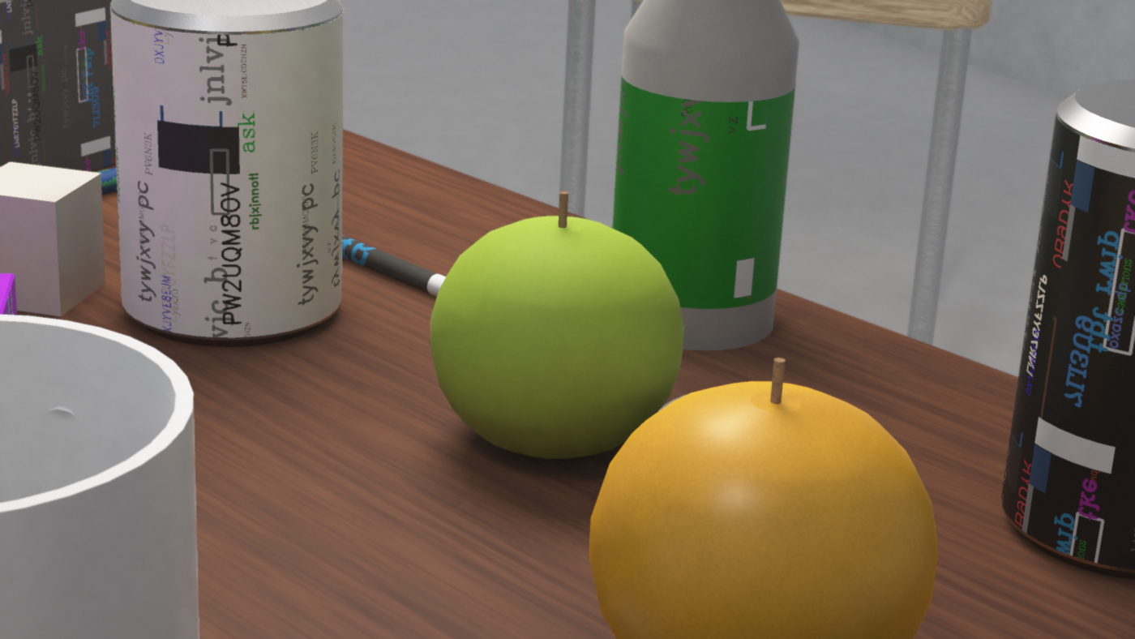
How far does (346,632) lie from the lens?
48.4 centimetres

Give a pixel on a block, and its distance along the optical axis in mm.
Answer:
[51, 235], 654 mm

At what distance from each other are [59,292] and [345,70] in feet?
9.021

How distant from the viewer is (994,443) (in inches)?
23.80

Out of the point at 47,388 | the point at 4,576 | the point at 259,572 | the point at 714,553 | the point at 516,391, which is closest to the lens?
the point at 4,576

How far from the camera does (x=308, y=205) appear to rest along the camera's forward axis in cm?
63.9

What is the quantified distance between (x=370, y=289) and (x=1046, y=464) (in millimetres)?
267

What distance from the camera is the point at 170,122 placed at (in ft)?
2.023

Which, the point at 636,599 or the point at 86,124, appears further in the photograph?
the point at 86,124

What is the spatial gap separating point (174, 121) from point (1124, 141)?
0.290 metres

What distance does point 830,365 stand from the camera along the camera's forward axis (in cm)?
65.7

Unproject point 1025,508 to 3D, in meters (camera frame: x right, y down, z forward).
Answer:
(0.125, 0.051, 0.539)

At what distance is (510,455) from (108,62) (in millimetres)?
314

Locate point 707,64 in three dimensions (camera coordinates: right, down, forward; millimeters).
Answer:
(44, -81, 627)

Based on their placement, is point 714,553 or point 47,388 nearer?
point 47,388

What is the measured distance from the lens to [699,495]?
424mm

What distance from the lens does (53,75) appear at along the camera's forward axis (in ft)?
2.557

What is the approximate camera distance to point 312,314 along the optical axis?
654 millimetres
